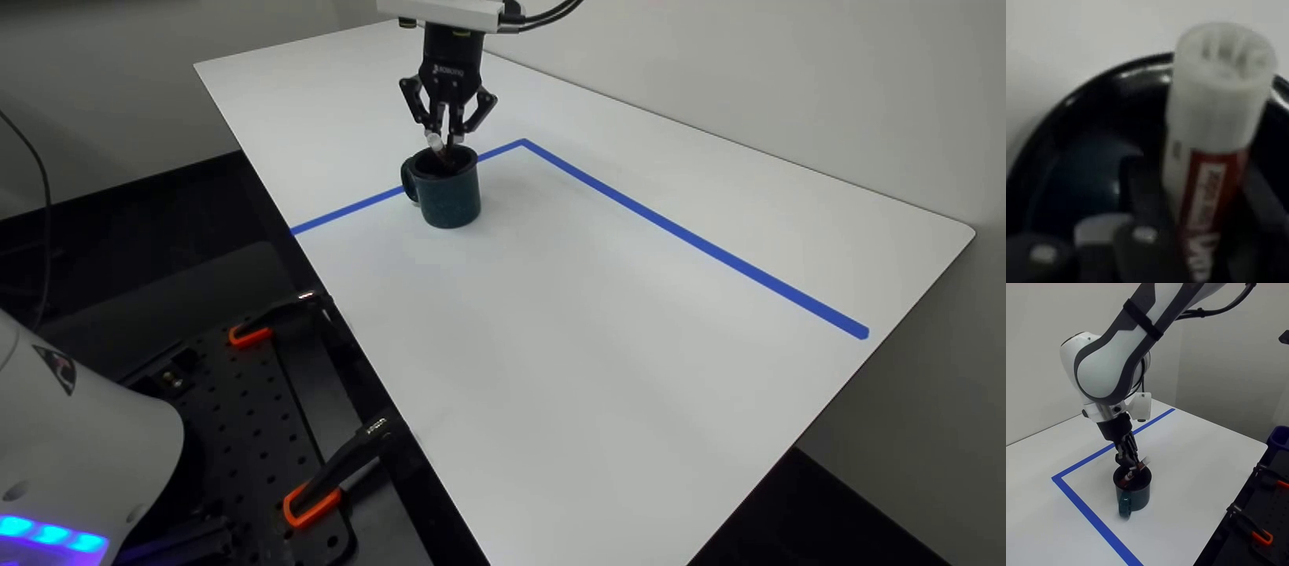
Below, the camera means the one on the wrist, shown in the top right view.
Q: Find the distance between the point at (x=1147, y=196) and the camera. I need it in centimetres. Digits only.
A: 14.6
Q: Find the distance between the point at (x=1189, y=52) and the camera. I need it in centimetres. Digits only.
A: 13.5
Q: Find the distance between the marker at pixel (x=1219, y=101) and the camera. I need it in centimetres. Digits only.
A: 13.3
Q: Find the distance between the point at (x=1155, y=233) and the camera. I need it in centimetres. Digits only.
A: 12.8
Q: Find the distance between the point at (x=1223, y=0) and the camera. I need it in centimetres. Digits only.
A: 29.4
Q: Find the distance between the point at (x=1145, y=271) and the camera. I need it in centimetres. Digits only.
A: 11.3
